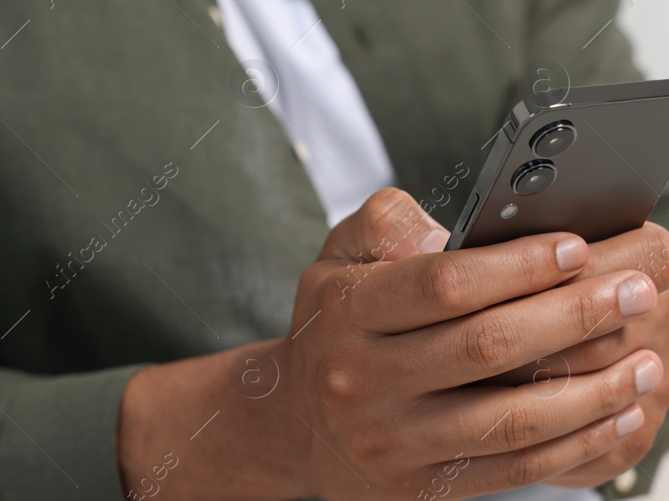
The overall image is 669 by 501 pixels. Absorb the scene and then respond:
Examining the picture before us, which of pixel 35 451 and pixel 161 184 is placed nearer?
pixel 35 451

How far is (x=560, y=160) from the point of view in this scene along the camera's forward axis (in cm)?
33

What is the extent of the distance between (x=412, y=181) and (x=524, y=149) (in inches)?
13.0

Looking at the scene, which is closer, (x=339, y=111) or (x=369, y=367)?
(x=369, y=367)

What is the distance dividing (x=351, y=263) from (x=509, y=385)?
0.32ft

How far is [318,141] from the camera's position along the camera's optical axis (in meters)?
0.63

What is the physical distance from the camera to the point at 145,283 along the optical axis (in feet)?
1.82

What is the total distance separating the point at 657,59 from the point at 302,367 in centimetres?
281

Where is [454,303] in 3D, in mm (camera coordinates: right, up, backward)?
(48, -21, -329)

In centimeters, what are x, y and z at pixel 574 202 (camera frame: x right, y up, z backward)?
(10, 2, -36)

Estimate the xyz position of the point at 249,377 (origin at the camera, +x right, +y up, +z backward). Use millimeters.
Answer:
(-43, -64, -429)

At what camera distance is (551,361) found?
0.39 m

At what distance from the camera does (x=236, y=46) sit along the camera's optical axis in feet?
2.03

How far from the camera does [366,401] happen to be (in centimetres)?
37

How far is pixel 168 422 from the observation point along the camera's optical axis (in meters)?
0.46

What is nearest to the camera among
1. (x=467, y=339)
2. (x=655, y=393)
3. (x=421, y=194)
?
(x=467, y=339)

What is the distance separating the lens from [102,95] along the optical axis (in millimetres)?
560

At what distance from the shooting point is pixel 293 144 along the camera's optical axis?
60 cm

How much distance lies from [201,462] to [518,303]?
0.20m

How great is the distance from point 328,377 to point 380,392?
0.02 meters

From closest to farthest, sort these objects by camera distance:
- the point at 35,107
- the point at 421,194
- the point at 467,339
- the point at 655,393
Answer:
the point at 467,339 < the point at 655,393 < the point at 35,107 < the point at 421,194

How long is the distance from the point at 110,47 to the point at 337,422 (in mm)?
326

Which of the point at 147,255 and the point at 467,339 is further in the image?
the point at 147,255
